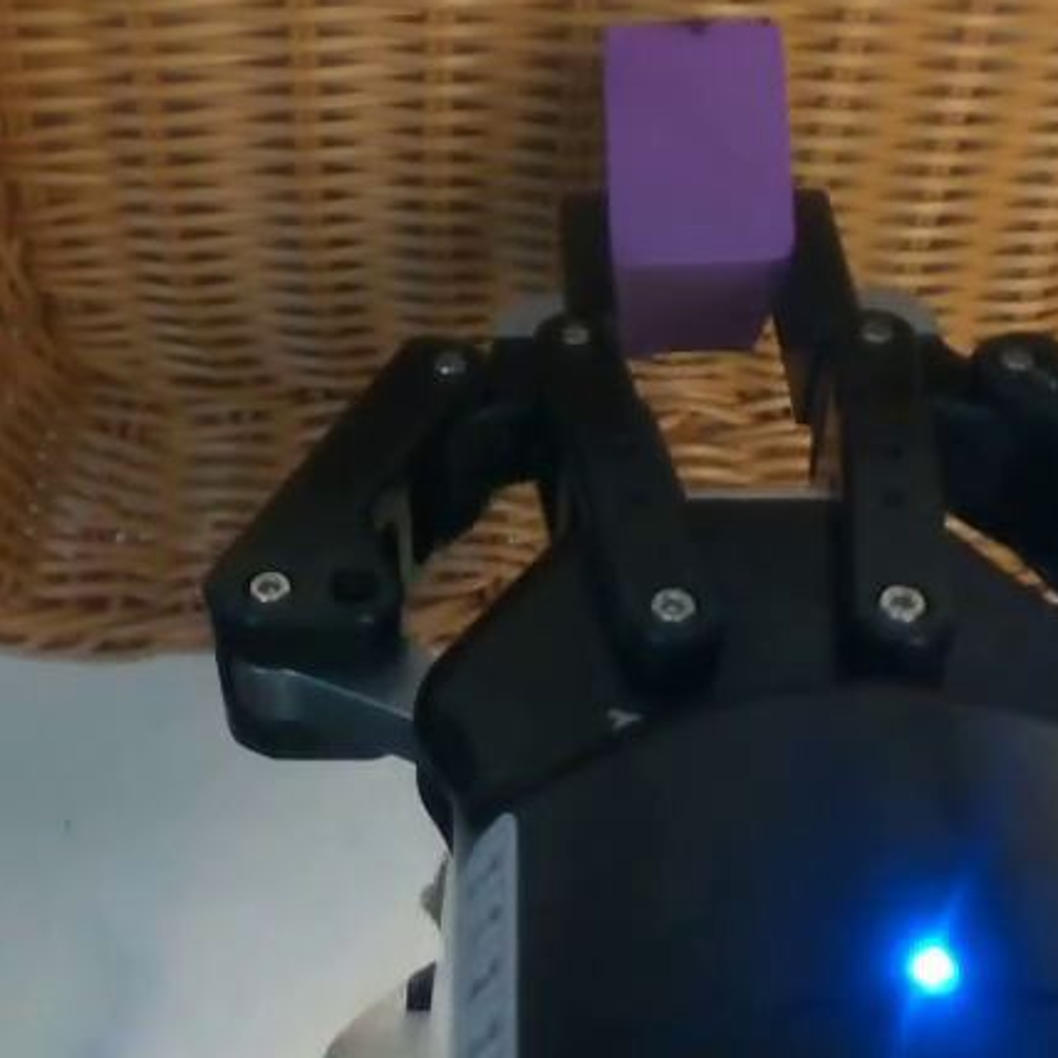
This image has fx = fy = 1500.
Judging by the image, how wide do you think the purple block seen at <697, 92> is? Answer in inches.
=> Roughly 1.0 inches.
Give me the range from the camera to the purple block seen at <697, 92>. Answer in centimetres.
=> The purple block seen at <697, 92> sits about 21.5 centimetres away.
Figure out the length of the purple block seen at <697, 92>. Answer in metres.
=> close to 0.046 metres
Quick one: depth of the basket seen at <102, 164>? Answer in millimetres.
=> Around 298 millimetres.
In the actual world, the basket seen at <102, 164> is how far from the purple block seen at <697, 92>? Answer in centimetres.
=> I'd say 13.4 centimetres.
